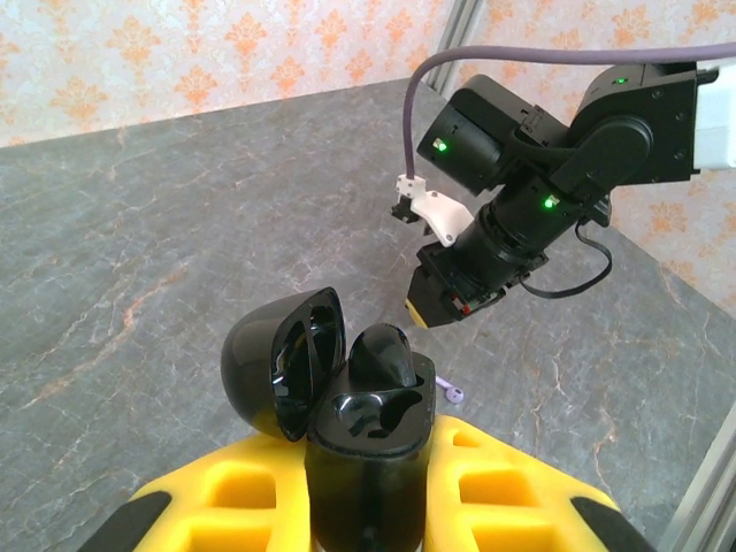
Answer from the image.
<question>What is the distance between the camera and the black charging case located at (366, 443)?
a. 4.5cm
b. 10.4cm
c. 6.8cm
d. 16.0cm</question>
<answer>c</answer>
<question>Who's closer to the camera, the lavender earbud located at (454, 391) or pixel (671, 235)?
a. pixel (671, 235)
b. the lavender earbud located at (454, 391)</question>
<answer>b</answer>
<question>Camera-to-pixel (584, 420) range?
a. 44.8cm
b. 65.2cm
c. 30.8cm
d. 21.1cm</question>
<answer>a</answer>
